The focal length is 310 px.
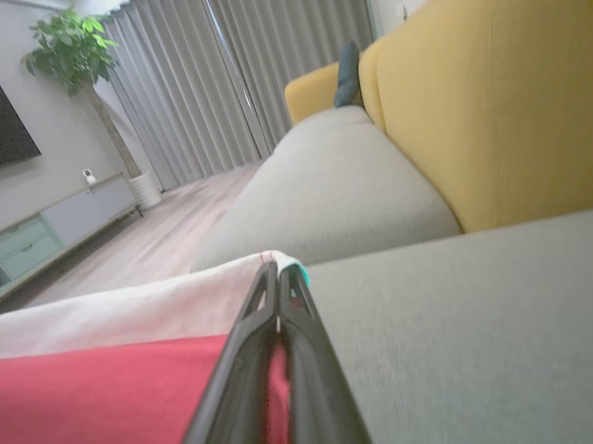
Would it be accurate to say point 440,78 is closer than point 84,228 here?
Yes

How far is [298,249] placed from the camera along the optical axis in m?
0.582

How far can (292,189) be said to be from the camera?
0.795 m

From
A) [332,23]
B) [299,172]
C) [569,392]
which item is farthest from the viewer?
[332,23]

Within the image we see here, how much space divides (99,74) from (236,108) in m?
1.430

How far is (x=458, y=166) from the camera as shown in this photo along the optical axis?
536 mm

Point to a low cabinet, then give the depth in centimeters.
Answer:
(4, 253), 177.9 centimeters

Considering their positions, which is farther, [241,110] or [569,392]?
[241,110]

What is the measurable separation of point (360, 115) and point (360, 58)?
0.540 metres

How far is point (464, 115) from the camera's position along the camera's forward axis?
0.471 meters

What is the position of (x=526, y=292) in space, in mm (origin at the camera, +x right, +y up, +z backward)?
(190, -59, -257)

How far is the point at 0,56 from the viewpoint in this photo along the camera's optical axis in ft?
7.701

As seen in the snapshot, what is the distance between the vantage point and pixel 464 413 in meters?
0.181

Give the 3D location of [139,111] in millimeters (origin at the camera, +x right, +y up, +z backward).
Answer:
(-1944, 1378, -3750)

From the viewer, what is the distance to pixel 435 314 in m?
0.262

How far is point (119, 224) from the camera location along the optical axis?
3178 mm

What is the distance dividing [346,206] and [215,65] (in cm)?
352.0

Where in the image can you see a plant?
[71, 49]

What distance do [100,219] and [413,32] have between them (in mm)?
2784
